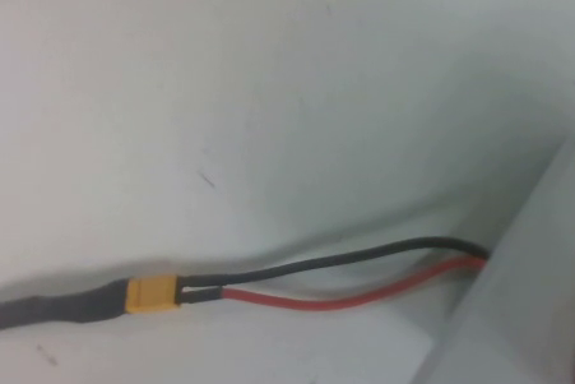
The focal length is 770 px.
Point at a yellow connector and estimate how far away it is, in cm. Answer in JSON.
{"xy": [151, 294], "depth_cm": 23.2}
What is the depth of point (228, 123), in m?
0.23
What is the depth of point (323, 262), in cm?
22.4
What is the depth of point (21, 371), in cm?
25.1
